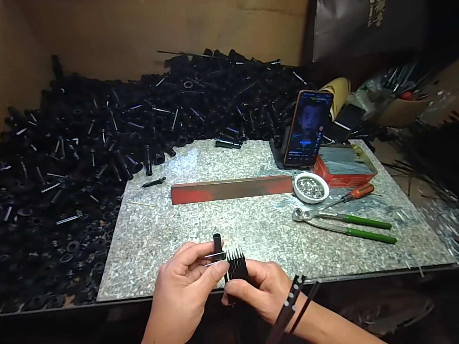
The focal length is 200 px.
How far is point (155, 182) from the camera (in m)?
0.424
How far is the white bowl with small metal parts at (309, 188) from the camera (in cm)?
44.7
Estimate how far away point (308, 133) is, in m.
0.444
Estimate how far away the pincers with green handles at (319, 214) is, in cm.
40.3
